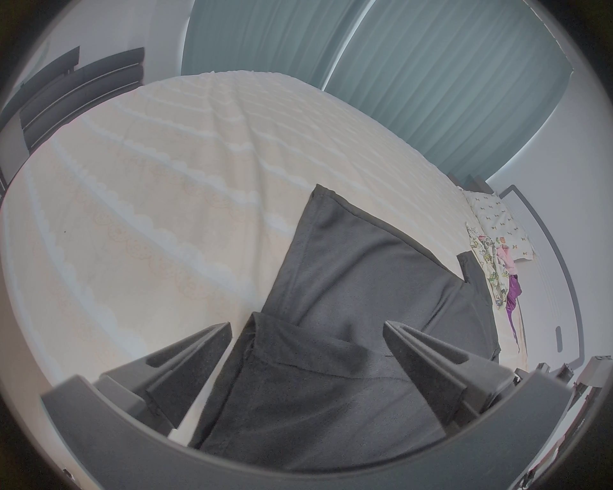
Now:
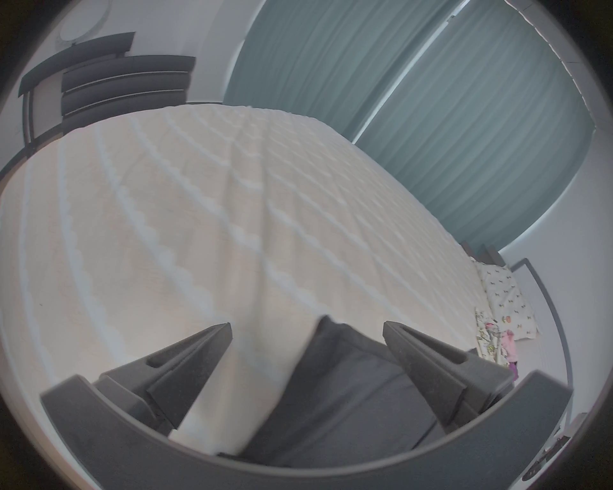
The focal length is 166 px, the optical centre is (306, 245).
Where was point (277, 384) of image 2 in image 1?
[283, 238]
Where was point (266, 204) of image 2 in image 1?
[249, 130]
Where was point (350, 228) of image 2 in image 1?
[325, 145]
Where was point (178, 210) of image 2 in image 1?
[179, 142]
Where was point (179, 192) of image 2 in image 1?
[176, 133]
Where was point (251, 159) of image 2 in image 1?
[228, 106]
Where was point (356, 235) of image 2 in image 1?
[332, 150]
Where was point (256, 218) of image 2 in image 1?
[243, 138]
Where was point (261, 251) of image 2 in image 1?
[252, 156]
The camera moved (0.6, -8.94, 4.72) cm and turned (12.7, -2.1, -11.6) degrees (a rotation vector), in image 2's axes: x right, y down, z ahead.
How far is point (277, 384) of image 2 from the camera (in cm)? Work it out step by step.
Match in image 1: (283, 238)
Lens distortion: too large to triangulate
Depth by eye ≈ 11.0 cm
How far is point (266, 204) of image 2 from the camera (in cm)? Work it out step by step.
Match in image 1: (249, 130)
Lens distortion: too large to triangulate
Depth by eye ≈ 22.3 cm
